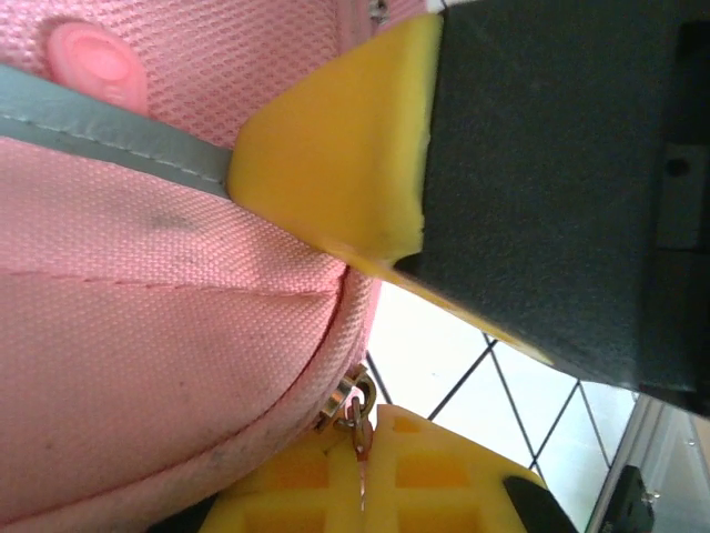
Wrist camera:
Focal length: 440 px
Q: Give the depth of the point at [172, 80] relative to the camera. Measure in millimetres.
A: 73
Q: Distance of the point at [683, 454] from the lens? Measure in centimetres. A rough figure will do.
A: 55
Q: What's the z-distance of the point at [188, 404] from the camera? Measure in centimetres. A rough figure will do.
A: 7
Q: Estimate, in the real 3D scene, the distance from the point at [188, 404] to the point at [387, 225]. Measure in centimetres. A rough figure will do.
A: 4
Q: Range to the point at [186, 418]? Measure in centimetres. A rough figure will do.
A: 7
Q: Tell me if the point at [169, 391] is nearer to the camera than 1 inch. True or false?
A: false
